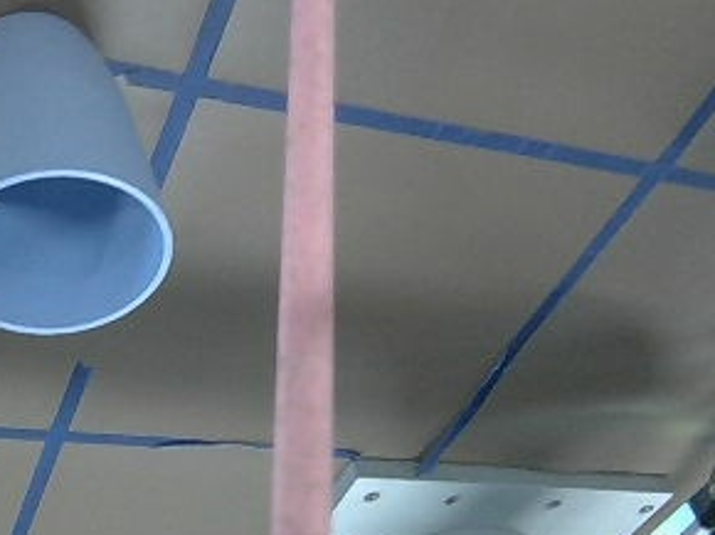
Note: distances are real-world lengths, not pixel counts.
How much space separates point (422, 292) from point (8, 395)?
0.741ft

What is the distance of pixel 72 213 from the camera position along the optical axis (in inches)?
17.22

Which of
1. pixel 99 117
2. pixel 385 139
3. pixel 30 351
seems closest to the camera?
pixel 99 117

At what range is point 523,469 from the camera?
772mm

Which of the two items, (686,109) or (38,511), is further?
(38,511)

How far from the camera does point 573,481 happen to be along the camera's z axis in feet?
2.58

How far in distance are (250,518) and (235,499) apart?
0.095 ft

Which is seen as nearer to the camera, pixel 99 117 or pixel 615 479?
pixel 99 117

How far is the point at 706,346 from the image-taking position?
28.38 inches

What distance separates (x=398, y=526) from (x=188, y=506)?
0.484 ft

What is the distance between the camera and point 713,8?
52.7 centimetres

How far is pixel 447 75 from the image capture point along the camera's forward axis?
0.51 m

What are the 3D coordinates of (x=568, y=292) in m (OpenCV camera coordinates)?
(0.114, 0.014, 0.645)

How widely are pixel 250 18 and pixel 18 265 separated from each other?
0.14 metres

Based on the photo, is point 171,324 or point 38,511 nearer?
point 171,324

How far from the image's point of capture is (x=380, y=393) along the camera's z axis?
2.192 ft

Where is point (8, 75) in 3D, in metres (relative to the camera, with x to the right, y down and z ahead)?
(-0.121, -0.067, 0.393)

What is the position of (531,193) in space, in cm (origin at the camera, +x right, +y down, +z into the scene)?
(8.4, -3.6, 58.0)

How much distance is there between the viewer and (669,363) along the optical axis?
0.72m

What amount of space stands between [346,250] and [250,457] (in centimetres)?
17.4

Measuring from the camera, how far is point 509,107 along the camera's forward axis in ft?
1.75

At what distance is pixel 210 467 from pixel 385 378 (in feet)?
0.39

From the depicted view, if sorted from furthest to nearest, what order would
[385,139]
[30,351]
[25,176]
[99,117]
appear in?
[30,351] → [385,139] → [99,117] → [25,176]
